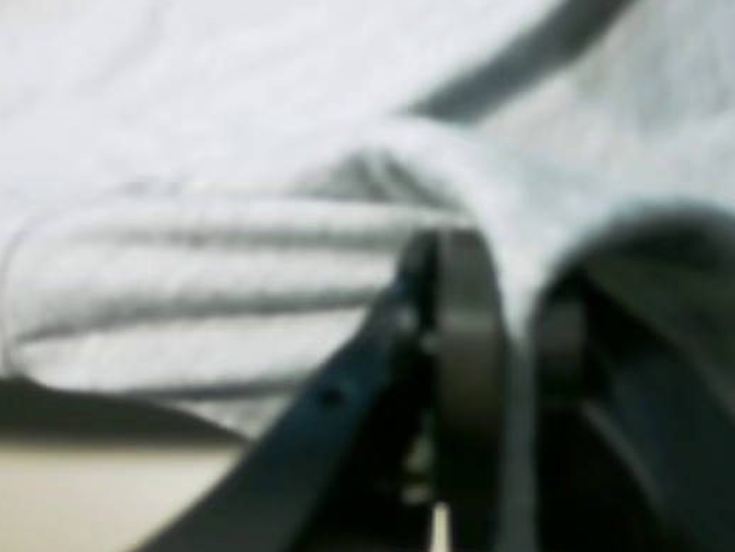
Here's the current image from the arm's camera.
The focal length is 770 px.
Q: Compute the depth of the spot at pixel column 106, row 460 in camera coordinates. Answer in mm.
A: Approximately 309 millimetres
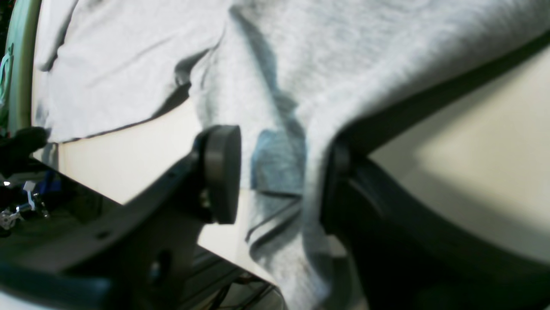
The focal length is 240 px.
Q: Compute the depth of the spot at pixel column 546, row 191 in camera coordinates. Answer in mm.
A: Approximately 81 millimetres
